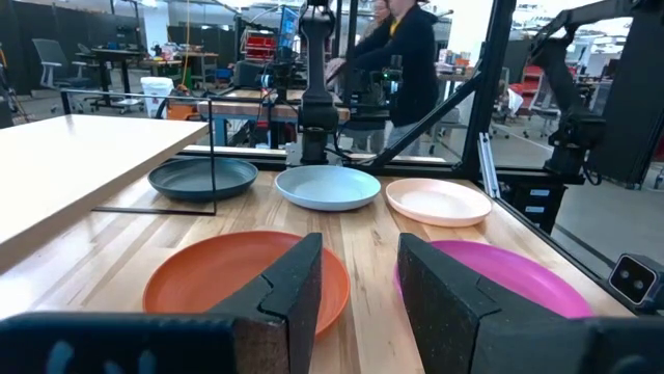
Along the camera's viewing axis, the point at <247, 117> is 173 centimeters out.
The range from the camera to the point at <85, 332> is 3 centimeters.
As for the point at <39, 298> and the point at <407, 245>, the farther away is the point at <39, 298>.
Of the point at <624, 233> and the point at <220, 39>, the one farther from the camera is the point at <220, 39>.
